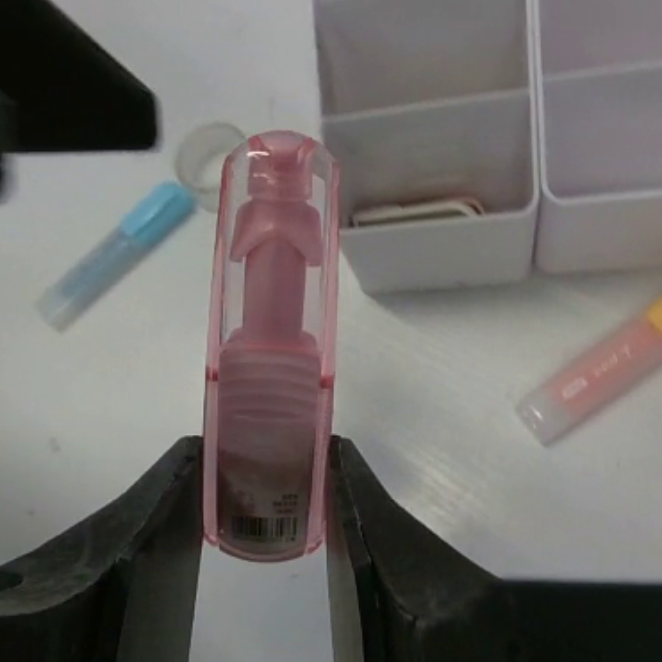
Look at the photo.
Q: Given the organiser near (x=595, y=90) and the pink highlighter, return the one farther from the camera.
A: the organiser
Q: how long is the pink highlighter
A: about 8.0 cm
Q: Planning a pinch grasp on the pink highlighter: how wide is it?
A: about 2.3 cm
